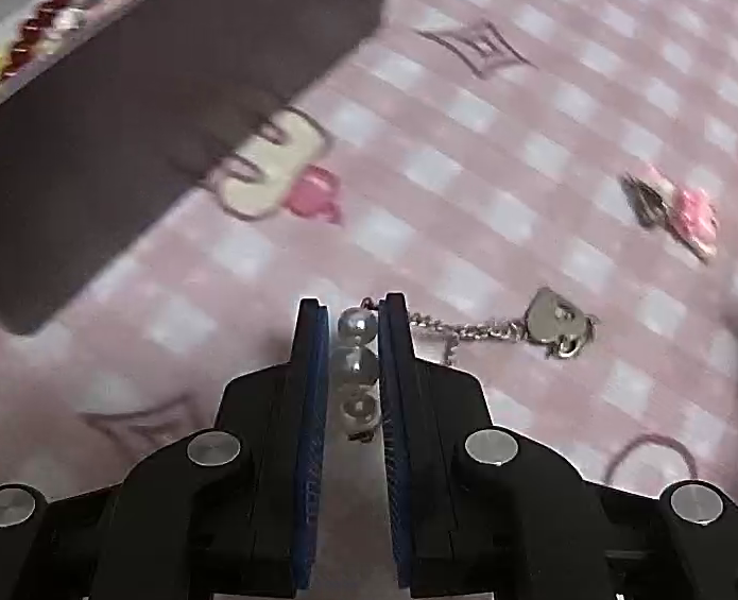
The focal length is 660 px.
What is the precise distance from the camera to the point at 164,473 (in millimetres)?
76

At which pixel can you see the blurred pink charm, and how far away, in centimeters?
(684, 209), 16.9 centimeters

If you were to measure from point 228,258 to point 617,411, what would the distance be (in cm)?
10.1

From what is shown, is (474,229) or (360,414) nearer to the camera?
(360,414)

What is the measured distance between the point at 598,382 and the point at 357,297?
0.063 metres

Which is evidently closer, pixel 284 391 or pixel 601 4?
pixel 284 391

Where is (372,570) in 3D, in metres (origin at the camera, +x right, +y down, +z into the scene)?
(0.001, 0.059, 0.133)

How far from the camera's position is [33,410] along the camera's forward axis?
0.135 meters

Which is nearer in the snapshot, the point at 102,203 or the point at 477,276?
the point at 102,203

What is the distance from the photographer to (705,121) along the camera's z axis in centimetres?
19.2

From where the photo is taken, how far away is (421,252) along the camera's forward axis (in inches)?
6.38

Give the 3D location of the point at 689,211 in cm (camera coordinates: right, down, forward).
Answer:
(9.1, -2.1, 16.9)

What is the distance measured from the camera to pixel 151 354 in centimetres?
14.4

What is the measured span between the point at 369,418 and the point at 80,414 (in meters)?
0.064

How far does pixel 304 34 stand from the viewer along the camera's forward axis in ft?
0.503

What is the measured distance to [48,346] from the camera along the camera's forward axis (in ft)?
0.462

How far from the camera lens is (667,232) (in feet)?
0.568

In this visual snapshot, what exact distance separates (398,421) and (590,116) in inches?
5.30
